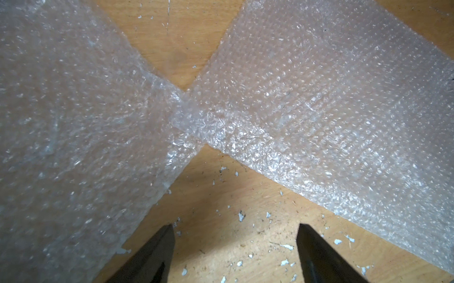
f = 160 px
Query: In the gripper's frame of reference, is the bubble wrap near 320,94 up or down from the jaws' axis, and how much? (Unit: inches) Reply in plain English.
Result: The up/down move of the end effector in its own frame that lines it up with the bubble wrap near 320,94 is 1.9 inches up.
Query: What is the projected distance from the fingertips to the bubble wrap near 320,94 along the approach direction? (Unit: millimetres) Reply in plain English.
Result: Along where the gripper points, the separation between its tips and the bubble wrap near 320,94 is 133 millimetres.
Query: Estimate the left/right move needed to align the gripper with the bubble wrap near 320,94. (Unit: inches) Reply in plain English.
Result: The left/right displacement of the bubble wrap near 320,94 relative to the tool tip is 4.3 inches to the right.
